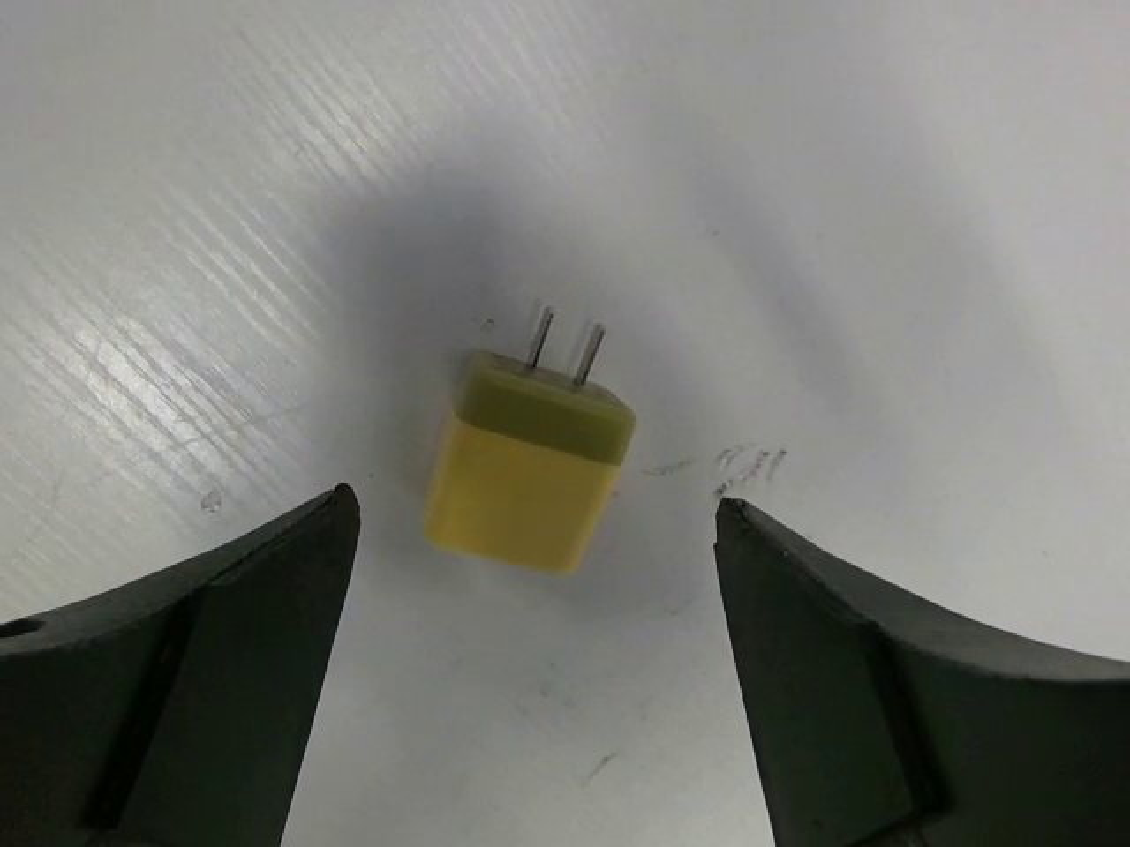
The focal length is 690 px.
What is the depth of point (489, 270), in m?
0.167
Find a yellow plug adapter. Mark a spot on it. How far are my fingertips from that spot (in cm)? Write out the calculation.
Where the fingertips would meet: pixel (534, 510), depth: about 14.9 cm
Yellow plug adapter: pixel (527, 463), depth: about 15.7 cm
Forward = object depth - fingertip depth = 15.7 - 14.9 = 0.8 cm
Right of the fingertips: about -0.2 cm
Down from the fingertips: about -1.0 cm
Total distance = sqrt(forward^2 + right^2 + down^2) = sqrt(0.8^2 + (-0.2)^2 + (-1.0)^2) = 1.3 cm
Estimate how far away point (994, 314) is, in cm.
20.1
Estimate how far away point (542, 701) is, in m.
0.206
